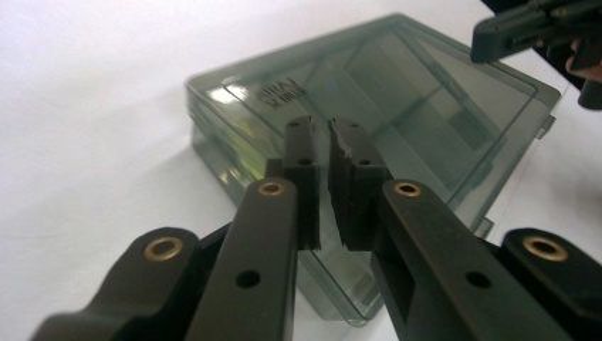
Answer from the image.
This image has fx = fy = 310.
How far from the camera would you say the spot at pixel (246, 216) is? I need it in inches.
2.7 inches.
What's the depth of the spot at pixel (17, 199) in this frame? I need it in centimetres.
13.5 centimetres.
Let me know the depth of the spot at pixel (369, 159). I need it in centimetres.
8.8 centimetres.
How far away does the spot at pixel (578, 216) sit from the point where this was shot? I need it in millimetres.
310 millimetres.
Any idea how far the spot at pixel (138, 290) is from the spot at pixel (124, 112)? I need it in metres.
0.150 metres.
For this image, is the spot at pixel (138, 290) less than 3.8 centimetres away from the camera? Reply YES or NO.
NO.
